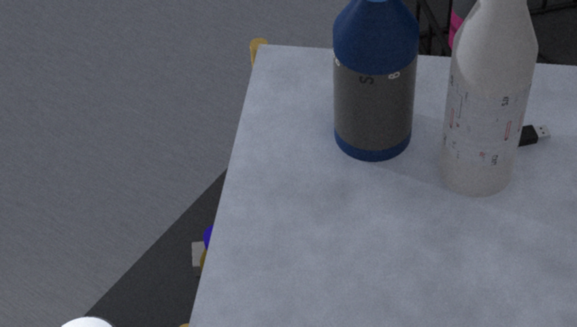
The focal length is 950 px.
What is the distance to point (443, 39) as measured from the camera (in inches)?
48.02

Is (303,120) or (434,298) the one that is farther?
(303,120)

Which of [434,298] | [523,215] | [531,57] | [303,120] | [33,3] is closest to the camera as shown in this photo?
[531,57]

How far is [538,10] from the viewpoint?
1357 mm

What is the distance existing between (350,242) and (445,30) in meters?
0.675

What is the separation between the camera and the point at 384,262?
725mm

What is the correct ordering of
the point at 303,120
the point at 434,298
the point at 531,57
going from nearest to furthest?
1. the point at 531,57
2. the point at 434,298
3. the point at 303,120

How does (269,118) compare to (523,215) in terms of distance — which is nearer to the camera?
(523,215)

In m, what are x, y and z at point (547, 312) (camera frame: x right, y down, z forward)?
(0.189, 0.109, 0.690)

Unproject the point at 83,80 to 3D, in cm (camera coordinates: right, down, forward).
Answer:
(-49.2, -20.0, 226.4)

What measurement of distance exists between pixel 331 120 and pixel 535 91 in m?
0.183

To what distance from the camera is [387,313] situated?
0.696 m

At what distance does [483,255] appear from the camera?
725mm

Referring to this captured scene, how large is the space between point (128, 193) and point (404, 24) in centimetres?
141.0

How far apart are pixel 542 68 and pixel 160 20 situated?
165.8 cm

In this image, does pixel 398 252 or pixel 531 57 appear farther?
pixel 398 252

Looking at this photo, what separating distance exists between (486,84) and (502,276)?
15.0 cm

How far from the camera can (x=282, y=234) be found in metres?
0.746

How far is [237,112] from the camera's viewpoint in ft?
7.129

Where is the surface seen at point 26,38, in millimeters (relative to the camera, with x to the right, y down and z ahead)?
(-656, -313, 2370)

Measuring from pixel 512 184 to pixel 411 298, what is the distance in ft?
0.456

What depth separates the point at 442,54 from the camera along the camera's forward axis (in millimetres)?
1230

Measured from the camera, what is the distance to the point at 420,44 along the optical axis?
1.322 meters
